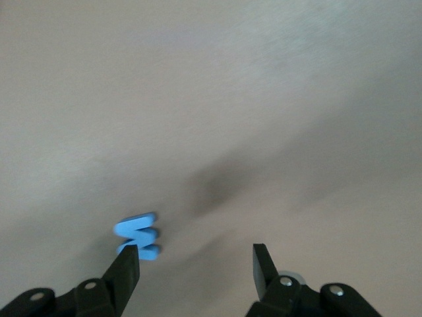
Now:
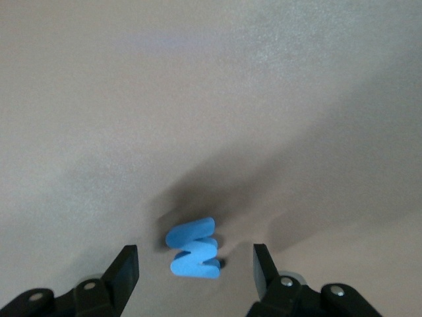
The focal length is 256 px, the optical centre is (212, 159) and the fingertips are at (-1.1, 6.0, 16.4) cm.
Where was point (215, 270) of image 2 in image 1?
[153, 253]
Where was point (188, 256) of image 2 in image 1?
[132, 242]
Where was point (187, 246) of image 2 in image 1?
[131, 235]
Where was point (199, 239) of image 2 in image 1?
[140, 229]
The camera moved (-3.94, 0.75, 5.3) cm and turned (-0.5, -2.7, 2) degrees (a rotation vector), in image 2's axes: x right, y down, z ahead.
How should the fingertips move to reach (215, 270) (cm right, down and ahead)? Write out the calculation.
In image 1: (153, 253)
Lens distortion: small
Corrected for the turn = (153, 253) rotated by (0.5, 2.7, -2) degrees = (169, 251)
Shift in x = 169 − 215 = -46 px
Pixels from centre = 169 − 212 = -43 px
Depth = (focal length × move right − pixels from centre × move ahead) ÷ shift = (256 × (-3.94) − (-43) × 5.3) ÷ (-46) = (-1008.64 − (-227.9)) ÷ (-46) = -780.74 ÷ (-46) = 17.0 cm
Right of the camera = (x − centre x) × depth ÷ focal length = (215 − 212) × 17.0 ÷ 256 = 0.2 cm
Down from the camera = (y − centre y) × depth ÷ focal length = (270 − 159) × 17.0 ÷ 256 = 7.4 cm
Offset = (right, down, depth) − fingertips = (0.2, 7.4, 17.0) − (-1.1, 6.0, 16.4) = (1.3, 1.4, 0.6) cm
Between the fingers? maybe
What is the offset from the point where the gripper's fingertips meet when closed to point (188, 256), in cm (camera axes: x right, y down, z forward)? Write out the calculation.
In image 1: (132, 242)
Lens distortion: small
Corrected for the turn = (132, 242) rotated by (0.5, 2.7, -2) degrees = (148, 241)
Shift in x = 148 − 188 = -40 px
Pixels from centre = 148 − 212 = -64 px
Depth = (focal length × move right − pixels from centre × move ahead) ÷ shift = (256 × (-3.94) − (-64) × 5.3) ÷ (-40) = (-1008.64 − (-339.2)) ÷ (-40) = -669.44 ÷ (-40) = 16.7 cm
Right of the camera = (x − centre x) × depth ÷ focal length = (188 − 212) × 16.7 ÷ 256 = -1.6 cm
Down from the camera = (y − centre y) × depth ÷ focal length = (256 − 159) × 16.7 ÷ 256 = 6.3 cm
Offset = (right, down, depth) − fingertips = (-1.6, 6.3, 16.7) − (-1.1, 6.0, 16.4) = (-0.5, 0.3, 0.3) cm
Between the fingers? yes
